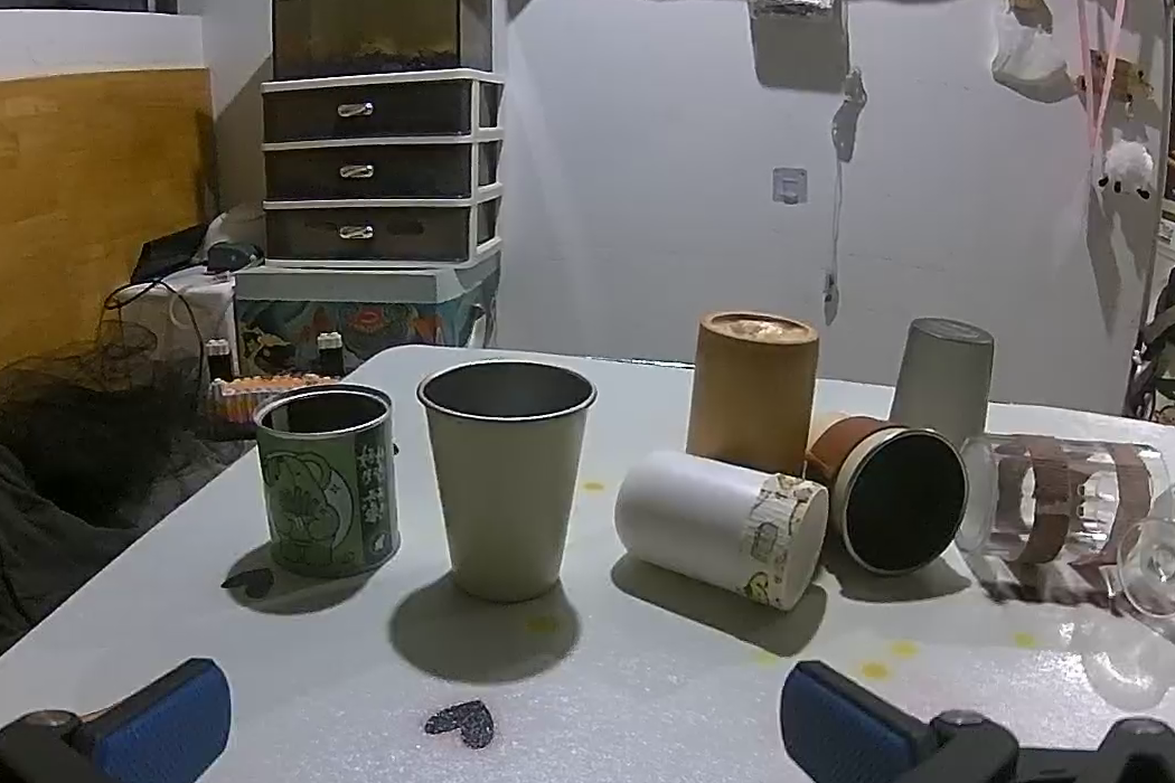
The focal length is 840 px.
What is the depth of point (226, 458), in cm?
103.7
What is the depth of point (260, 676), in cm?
34.8
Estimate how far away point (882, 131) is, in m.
1.093
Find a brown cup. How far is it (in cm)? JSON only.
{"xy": [895, 482], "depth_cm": 40.2}
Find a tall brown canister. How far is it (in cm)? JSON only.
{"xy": [752, 360], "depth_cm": 40.8}
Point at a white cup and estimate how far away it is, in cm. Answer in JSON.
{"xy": [733, 527], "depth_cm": 37.4}
